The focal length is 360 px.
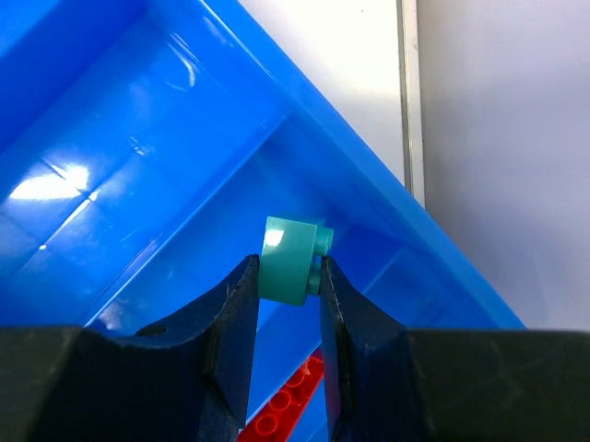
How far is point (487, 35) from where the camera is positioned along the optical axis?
202mm

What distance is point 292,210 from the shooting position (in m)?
0.215

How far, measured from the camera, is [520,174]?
19.4 cm

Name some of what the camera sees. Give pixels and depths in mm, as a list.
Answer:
- bright blue bin [167,138]: 191 mm
- small teal round brick [293,257]: 140 mm
- red brick [288,407]: 210 mm

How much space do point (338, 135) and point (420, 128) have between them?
0.482 ft

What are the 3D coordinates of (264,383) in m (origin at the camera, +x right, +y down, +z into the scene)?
(-0.019, 0.080, 0.176)

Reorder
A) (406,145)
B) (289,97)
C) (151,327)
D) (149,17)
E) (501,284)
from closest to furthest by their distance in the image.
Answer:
1. (151,327)
2. (289,97)
3. (149,17)
4. (501,284)
5. (406,145)

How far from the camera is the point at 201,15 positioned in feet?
0.401

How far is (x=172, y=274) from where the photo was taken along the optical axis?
0.202 m

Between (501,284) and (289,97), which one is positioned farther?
(501,284)

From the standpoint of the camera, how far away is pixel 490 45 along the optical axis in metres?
0.200

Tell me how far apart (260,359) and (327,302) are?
0.377 ft

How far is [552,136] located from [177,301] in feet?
0.700

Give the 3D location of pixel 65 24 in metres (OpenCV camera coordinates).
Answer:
(-0.089, -0.073, 0.135)

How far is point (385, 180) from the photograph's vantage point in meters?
0.139

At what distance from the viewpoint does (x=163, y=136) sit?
19.1 centimetres

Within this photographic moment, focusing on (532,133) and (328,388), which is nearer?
(328,388)

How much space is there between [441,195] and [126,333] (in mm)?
219
